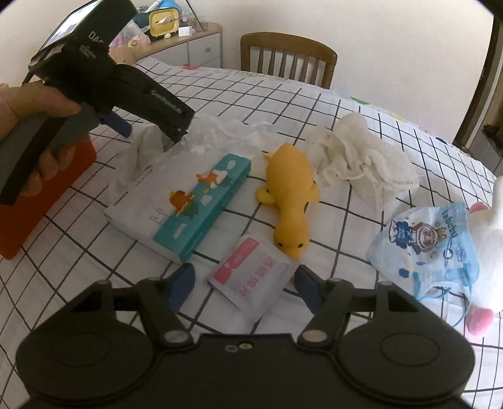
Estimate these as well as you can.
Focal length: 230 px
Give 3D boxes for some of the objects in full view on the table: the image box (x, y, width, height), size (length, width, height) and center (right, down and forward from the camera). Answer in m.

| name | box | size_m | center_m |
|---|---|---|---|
| white pink wipe packet | [207, 233, 93, 89] | [0.046, 0.046, 0.017] | [0.001, 0.048, 0.155] |
| yellow plush duck | [256, 144, 64, 116] | [0.092, 0.049, 0.036] | [0.034, -0.003, 0.187] |

